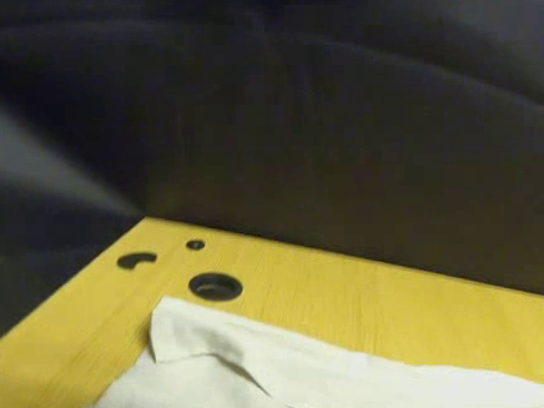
[request] Work out how far the spot at (0,312) is from the camera's viewpoint.
[a] 0.311 metres [b] 0.208 metres [c] 0.463 metres [d] 0.690 metres
[reply] c
[request] Please tell me whether the spot at (186,89) or the spot at (471,384) is farther from the camera.
[a] the spot at (471,384) [b] the spot at (186,89)
[reply] b
[request] Estimate depth: the spot at (261,275).
[a] 0.226 metres [b] 0.840 metres [c] 0.435 metres
[reply] c
[request] How far off is the spot at (471,384) from the spot at (186,89)?
[a] 0.127 metres [b] 0.403 metres [c] 0.718 metres [d] 0.226 metres
[reply] b
[request] From the camera, how far is the spot at (432,236)?
[a] 0.235 metres [b] 0.122 metres [c] 0.454 metres
[reply] c
